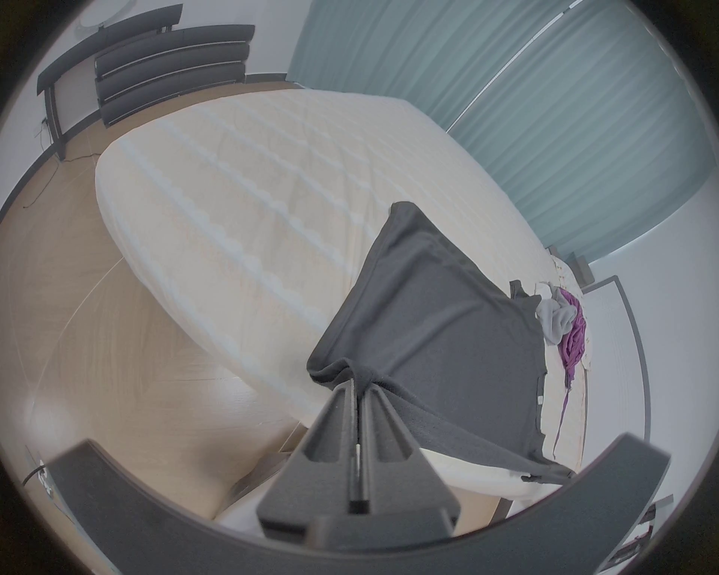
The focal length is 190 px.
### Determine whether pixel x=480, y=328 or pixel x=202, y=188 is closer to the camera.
pixel x=202, y=188

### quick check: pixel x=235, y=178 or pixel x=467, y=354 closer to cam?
pixel x=235, y=178

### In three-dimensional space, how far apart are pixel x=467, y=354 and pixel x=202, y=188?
42.3 cm

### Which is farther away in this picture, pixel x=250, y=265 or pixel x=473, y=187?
pixel x=473, y=187

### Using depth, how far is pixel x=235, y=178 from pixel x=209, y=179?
3.5 cm

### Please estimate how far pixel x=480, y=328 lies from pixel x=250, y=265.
34.9 cm

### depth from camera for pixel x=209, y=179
18.9 cm

